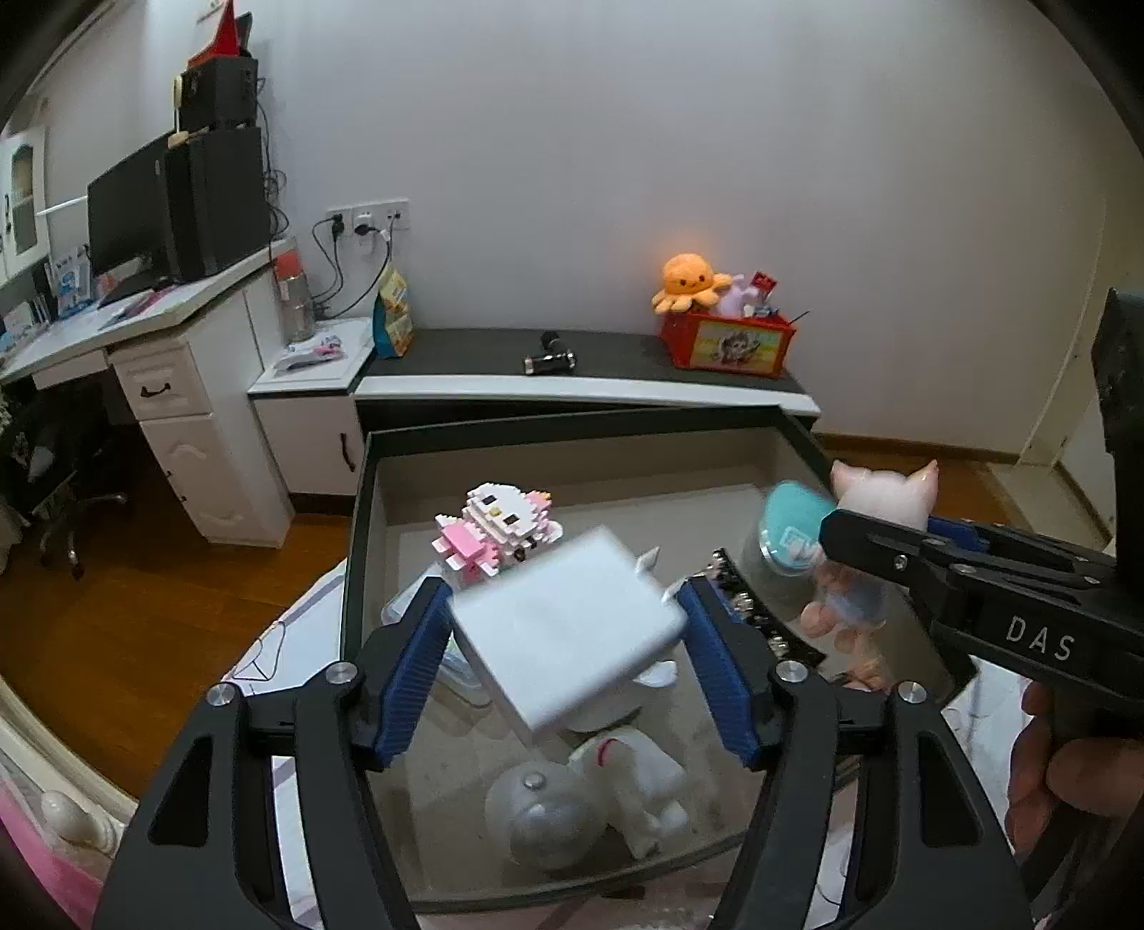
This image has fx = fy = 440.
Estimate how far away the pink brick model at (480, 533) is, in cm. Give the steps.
Actual size ≈ 5.6 cm
Edges: (439, 554), (550, 499)
Apparent size = √((550 − 439)² + (554 − 499)²) = 124 px
Depth = focal length × actual size ÷ apparent size = 440 × 5.6 ÷ 124 = 19.9 cm
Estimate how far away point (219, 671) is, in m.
0.743
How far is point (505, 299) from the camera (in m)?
1.163
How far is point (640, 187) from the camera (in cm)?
97.2
